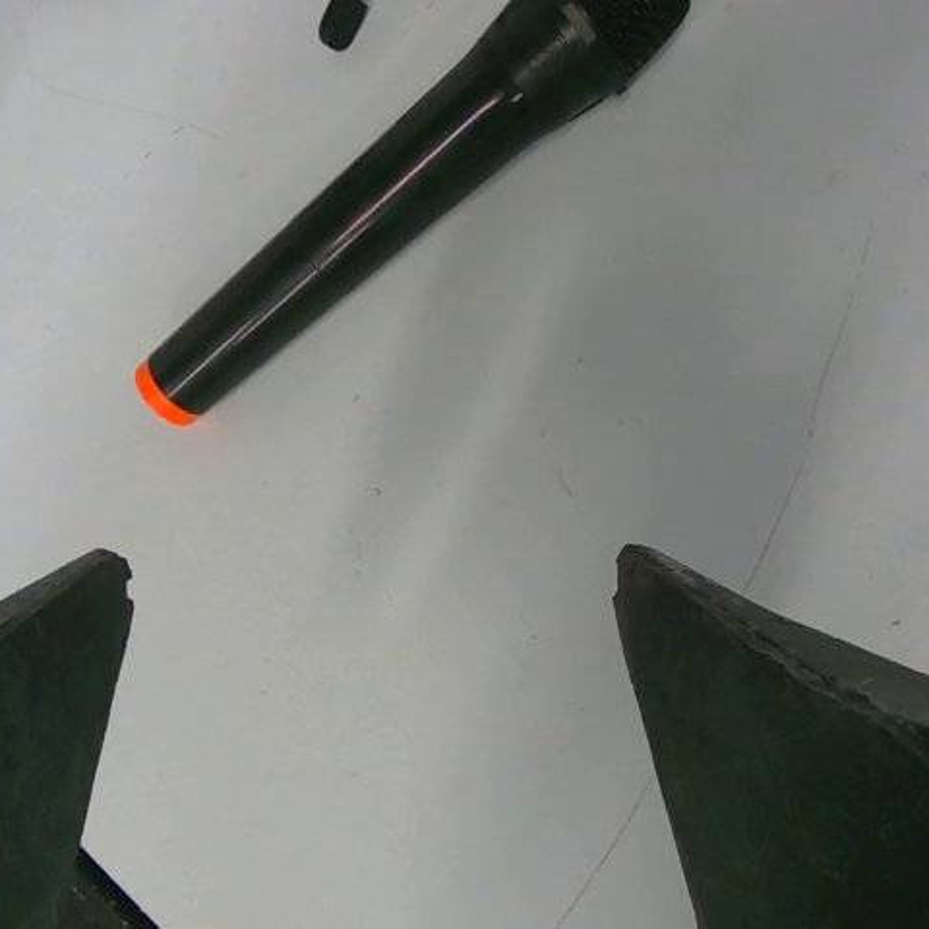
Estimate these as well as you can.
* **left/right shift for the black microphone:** right 0.06 m
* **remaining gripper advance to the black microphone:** 0.19 m
